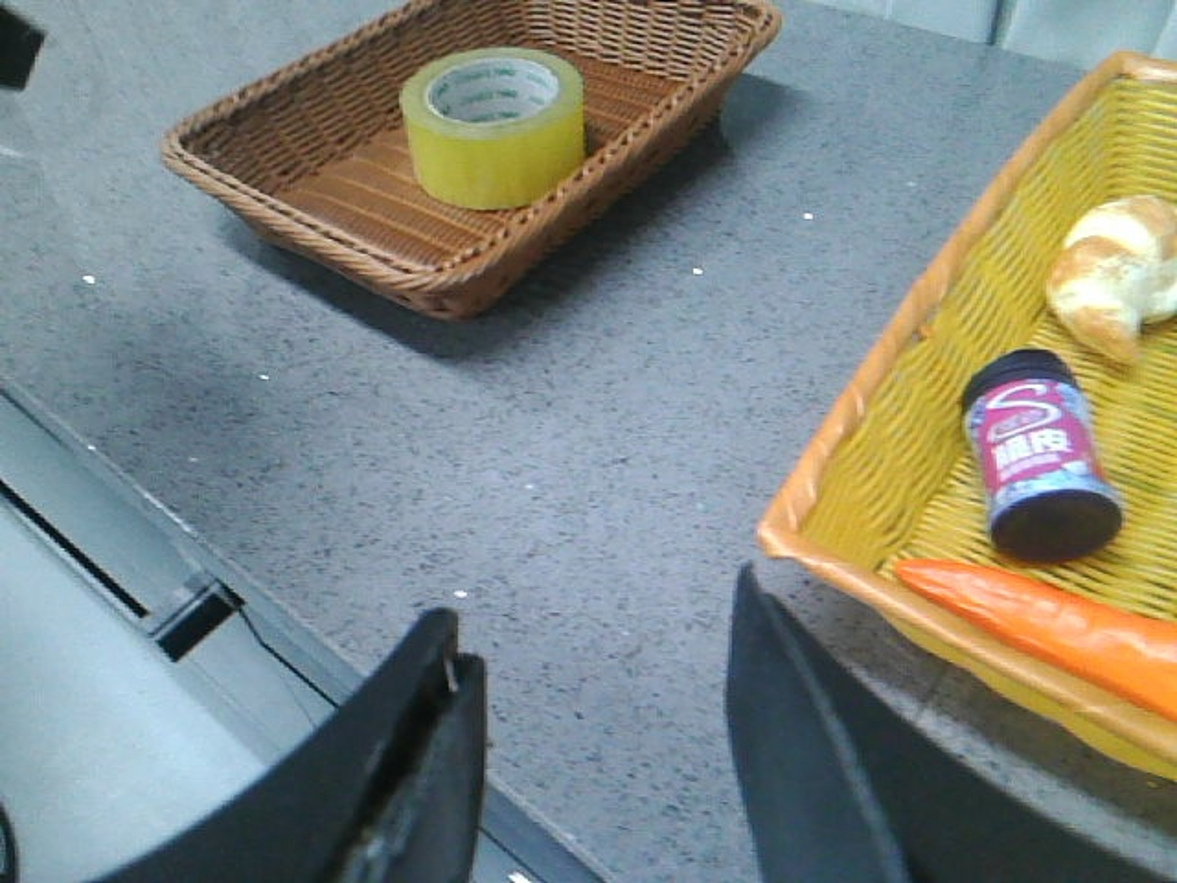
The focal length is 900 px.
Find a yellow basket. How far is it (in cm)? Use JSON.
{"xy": [879, 492], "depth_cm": 36.7}
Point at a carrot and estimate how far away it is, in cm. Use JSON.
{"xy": [1117, 648], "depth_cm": 31.2}
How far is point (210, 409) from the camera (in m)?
0.47
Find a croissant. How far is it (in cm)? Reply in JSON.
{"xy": [1113, 275], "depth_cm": 42.4}
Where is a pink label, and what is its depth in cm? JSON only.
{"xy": [1032, 433], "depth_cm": 35.9}
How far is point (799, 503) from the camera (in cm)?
32.7
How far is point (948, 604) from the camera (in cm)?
34.1
